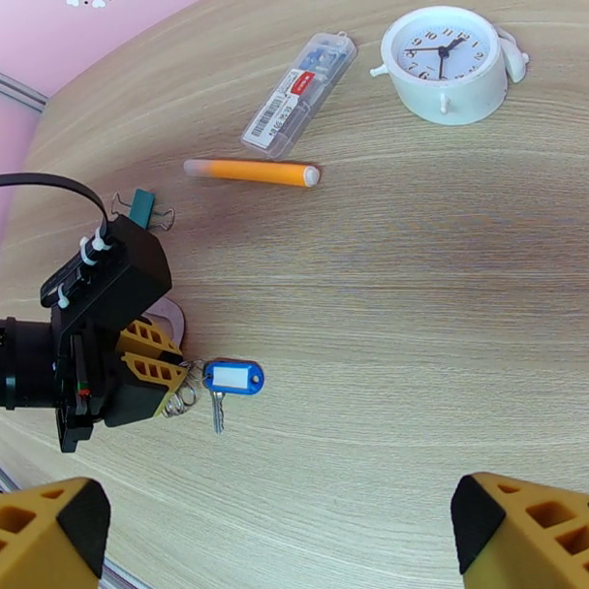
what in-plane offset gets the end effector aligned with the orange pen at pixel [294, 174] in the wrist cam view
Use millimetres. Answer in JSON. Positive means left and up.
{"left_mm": -12, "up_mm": 39}
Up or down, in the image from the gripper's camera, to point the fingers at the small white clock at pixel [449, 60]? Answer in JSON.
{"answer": "up"}
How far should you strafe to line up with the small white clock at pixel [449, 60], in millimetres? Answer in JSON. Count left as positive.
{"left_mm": -113}
